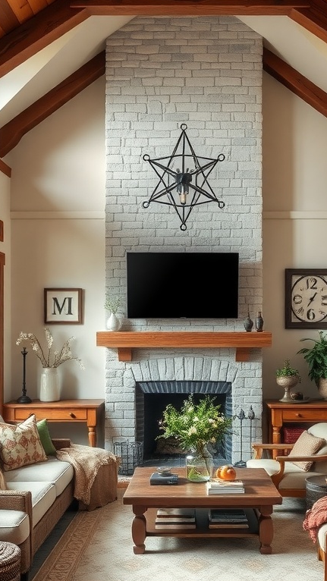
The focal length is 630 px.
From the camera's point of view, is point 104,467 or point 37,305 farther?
point 37,305

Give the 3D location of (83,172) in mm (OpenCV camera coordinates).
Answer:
(-855, -1267, 6809)

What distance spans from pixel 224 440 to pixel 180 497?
8.61 ft

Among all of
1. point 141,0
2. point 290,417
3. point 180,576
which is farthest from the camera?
point 290,417

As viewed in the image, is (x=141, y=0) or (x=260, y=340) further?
(x=260, y=340)

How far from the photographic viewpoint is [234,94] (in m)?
6.47

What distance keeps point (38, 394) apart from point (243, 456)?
7.43 feet

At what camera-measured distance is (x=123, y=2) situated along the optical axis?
15.2 feet

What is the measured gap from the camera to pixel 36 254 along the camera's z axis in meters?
6.79

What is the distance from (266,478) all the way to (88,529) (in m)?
1.35

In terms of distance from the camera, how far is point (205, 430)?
14.2 ft

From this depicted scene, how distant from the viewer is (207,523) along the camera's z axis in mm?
4371

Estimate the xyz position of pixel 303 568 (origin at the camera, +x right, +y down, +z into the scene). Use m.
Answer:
(0.86, 1.70, 3.77)

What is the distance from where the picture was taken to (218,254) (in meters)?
6.29

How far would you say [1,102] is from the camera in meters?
5.97

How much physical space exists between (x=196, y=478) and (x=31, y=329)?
3.03m

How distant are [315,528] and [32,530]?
169 cm

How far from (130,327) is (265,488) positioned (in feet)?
8.53

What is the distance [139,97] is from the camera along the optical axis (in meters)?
6.49

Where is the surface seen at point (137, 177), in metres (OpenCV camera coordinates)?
(-0.26, -1.16, 6.46)

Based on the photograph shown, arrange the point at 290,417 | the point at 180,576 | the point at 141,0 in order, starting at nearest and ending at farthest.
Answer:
the point at 180,576
the point at 141,0
the point at 290,417

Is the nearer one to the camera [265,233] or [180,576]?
[180,576]

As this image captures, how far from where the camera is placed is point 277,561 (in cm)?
389
